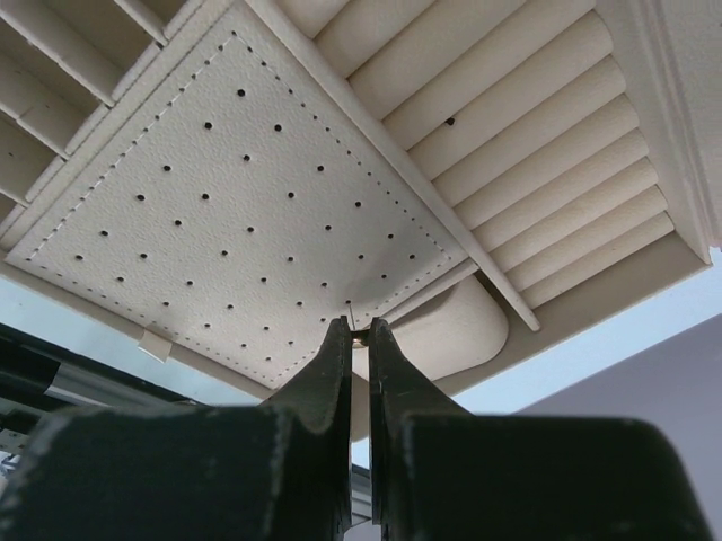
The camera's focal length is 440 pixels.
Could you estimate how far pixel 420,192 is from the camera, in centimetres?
12.9 cm
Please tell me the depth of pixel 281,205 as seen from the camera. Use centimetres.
12.7 cm
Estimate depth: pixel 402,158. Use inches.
4.8 in
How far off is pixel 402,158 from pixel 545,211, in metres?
0.058 m
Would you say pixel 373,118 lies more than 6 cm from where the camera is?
yes
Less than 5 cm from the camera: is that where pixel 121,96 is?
no
